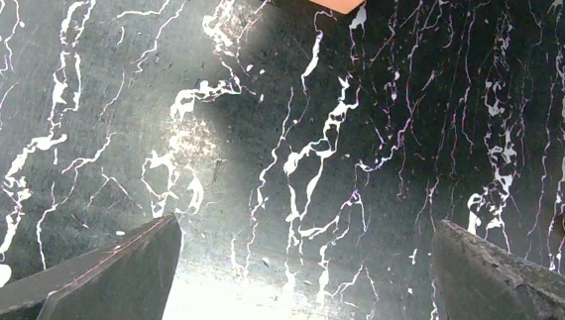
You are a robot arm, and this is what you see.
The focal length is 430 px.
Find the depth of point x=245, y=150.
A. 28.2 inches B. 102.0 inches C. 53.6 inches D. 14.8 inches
D. 14.8 inches
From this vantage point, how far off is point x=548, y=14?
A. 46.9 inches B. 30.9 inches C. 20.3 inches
C. 20.3 inches
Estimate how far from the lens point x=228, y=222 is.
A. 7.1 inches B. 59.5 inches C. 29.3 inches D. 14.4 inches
D. 14.4 inches
